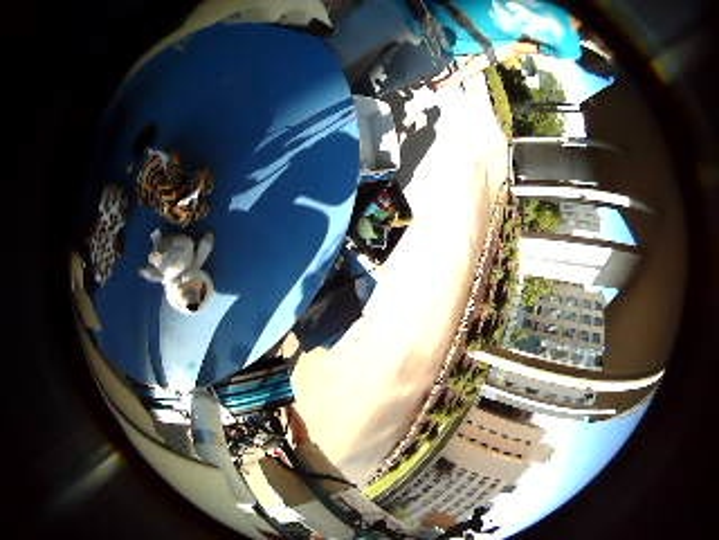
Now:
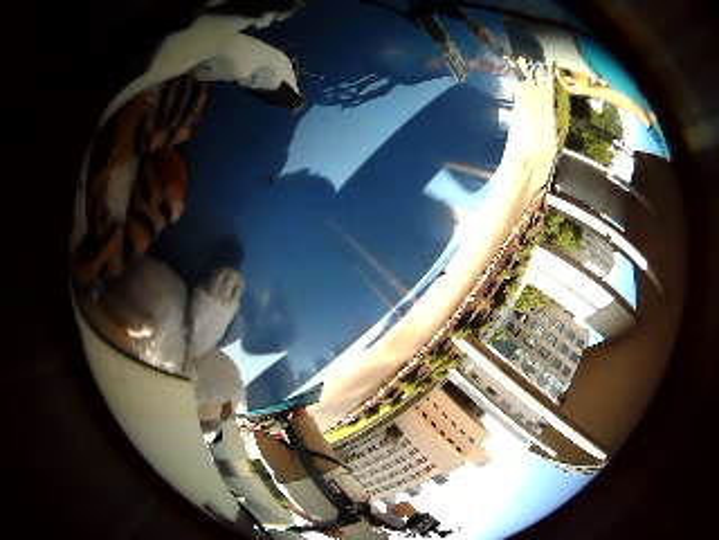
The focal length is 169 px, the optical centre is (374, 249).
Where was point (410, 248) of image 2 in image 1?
[293, 239]
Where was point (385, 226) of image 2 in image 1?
[272, 228]
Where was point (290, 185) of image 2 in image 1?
[231, 218]
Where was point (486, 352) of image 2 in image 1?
[508, 355]
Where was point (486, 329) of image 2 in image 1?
[501, 333]
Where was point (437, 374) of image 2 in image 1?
[466, 395]
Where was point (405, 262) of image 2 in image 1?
[294, 246]
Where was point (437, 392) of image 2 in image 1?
[475, 413]
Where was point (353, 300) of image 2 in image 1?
[268, 268]
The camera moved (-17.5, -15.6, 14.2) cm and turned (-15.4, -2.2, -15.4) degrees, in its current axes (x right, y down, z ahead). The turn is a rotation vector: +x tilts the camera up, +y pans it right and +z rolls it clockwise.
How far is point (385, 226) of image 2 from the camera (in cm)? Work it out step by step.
Match in image 1: (272, 228)
Lens distortion: too large to triangulate
Depth by eye ≈ 14.5 cm
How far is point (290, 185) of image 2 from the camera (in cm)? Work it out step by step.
Match in image 1: (231, 218)
Lens distortion: too large to triangulate
Depth by eye ≈ 8.7 cm
